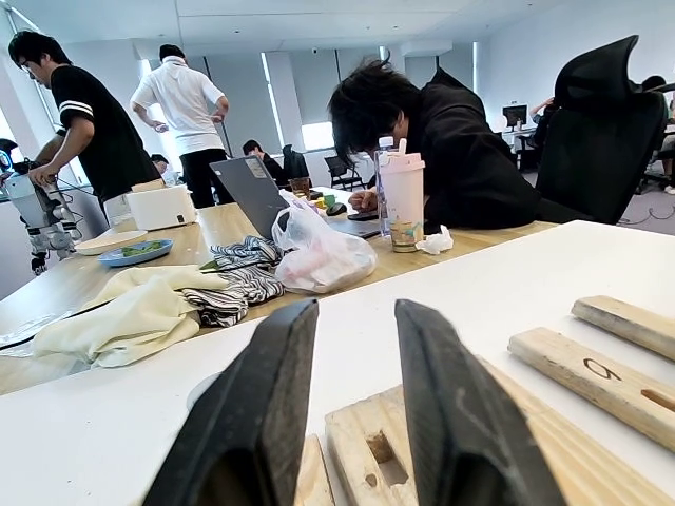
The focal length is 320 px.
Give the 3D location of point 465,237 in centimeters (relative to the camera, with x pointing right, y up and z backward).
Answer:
(23.5, 7.9, -63.4)

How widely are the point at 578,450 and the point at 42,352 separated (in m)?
0.530

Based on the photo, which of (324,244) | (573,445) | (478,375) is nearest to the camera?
(478,375)

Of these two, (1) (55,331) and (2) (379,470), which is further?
(1) (55,331)

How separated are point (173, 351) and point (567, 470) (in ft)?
1.205

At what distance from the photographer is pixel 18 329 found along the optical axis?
0.474 m

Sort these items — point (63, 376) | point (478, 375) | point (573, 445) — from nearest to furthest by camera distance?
point (478, 375), point (573, 445), point (63, 376)

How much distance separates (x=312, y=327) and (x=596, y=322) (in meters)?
0.320

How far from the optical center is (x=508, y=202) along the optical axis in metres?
0.648

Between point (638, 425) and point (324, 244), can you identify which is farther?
point (324, 244)

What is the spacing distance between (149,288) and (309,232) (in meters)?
0.235

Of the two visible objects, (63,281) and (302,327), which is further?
(63,281)

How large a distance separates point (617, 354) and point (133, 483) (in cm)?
38.1

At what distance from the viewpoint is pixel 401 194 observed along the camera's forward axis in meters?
0.583

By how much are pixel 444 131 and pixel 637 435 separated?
66.9 cm

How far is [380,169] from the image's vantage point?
59.1 centimetres

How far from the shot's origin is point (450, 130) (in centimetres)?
70.6

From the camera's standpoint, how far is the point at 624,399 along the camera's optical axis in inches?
8.11

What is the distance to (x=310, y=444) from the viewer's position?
0.671 feet

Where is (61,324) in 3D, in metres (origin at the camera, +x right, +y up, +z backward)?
(-0.333, -0.054, -0.371)

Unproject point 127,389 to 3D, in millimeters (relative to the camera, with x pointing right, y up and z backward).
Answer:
(-214, -109, -311)

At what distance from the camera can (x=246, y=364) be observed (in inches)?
2.56

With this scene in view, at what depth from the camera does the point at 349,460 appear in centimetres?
18.5
